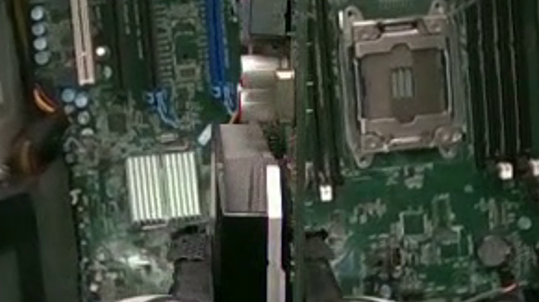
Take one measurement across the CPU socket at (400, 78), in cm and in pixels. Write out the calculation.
Real span: about 8.2 cm
Opposite edges: (397, 20), (405, 149)
Span in the image = sqrt((405 - 397)^2 + (149 - 20)^2) = 129 px
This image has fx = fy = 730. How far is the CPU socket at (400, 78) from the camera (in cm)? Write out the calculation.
Distance from the camera = focal length * real span / span in the image = 730 * 8.2 / 129 = 46.4 cm
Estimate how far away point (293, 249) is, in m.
0.127
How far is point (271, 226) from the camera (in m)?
0.123
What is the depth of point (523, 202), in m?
0.470
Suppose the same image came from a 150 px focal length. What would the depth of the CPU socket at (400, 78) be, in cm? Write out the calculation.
Distance from the camera = focal length * real span / span in the image = 150 * 8.2 / 129 = 9.5 cm
